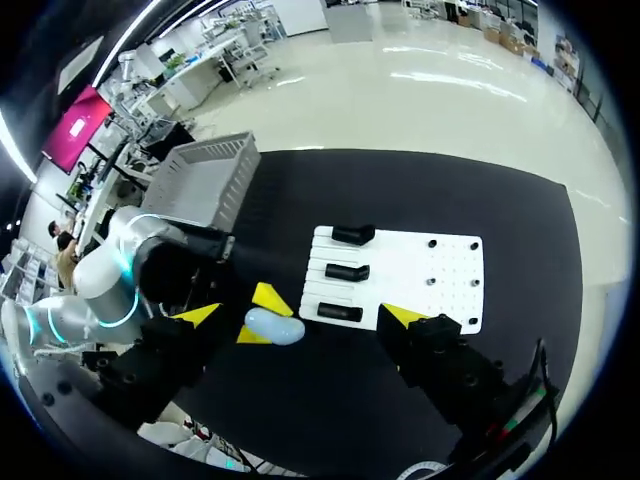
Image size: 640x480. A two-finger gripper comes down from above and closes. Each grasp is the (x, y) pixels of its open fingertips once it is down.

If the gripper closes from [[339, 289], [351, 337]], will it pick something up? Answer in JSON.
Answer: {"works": true}

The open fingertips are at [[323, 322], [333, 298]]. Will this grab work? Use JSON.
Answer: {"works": true}

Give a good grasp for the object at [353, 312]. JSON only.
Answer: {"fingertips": [[339, 326], [344, 299]]}

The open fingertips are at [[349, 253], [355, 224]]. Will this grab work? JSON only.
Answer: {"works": true}

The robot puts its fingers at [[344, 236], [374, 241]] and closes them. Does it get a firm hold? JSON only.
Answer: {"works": false, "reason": "too_narrow"}

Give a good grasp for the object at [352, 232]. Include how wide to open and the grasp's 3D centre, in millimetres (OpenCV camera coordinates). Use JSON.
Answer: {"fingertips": [[353, 252], [355, 225]], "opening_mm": 46, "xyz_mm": [73, 9, 333]}

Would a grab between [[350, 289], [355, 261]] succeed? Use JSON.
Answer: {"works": true}

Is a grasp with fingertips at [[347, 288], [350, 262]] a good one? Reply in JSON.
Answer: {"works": true}

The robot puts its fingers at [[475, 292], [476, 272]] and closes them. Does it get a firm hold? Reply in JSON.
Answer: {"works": true}

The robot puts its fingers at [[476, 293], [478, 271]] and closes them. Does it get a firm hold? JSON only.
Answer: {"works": true}

